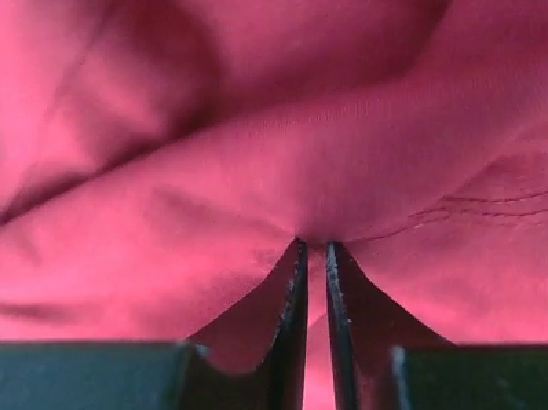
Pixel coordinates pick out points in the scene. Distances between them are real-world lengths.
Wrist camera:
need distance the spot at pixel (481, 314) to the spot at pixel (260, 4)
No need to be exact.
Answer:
approximately 11 centimetres
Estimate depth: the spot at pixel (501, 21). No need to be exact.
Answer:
approximately 10 centimetres
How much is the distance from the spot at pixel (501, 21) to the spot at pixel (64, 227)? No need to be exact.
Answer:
approximately 13 centimetres
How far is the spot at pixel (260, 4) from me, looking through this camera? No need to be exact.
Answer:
approximately 12 centimetres
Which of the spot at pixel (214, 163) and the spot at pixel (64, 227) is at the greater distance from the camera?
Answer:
the spot at pixel (64, 227)
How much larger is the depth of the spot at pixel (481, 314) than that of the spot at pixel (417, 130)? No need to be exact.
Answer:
approximately 4 centimetres
